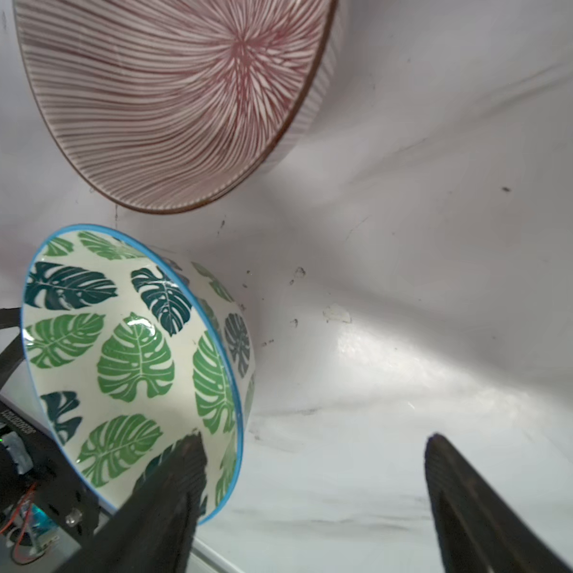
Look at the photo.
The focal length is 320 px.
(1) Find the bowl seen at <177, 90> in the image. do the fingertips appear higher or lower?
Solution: The fingertips are lower in the image.
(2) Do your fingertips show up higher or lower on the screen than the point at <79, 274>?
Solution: The fingertips are lower in the photo.
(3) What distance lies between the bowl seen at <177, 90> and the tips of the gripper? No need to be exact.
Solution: About 14 centimetres straight-line.
